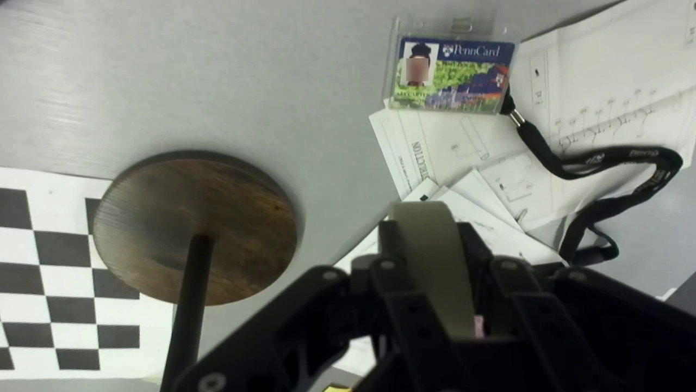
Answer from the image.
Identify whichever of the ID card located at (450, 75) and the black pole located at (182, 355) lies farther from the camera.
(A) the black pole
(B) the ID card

B

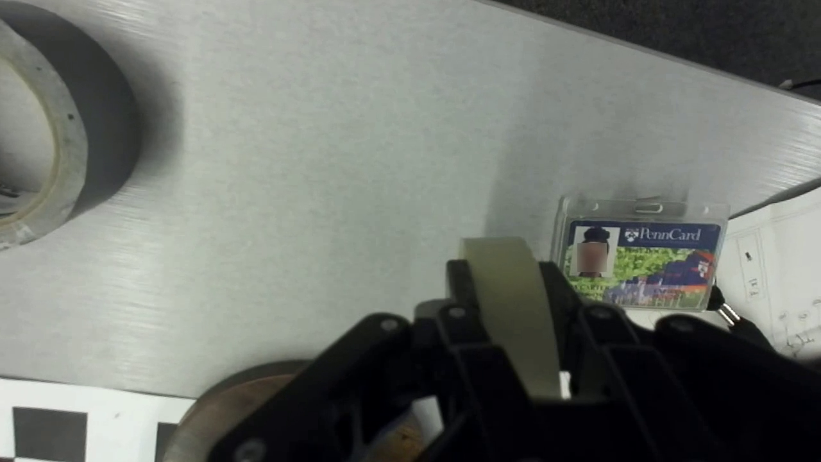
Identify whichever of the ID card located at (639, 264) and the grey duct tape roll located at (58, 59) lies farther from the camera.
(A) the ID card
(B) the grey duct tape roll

A

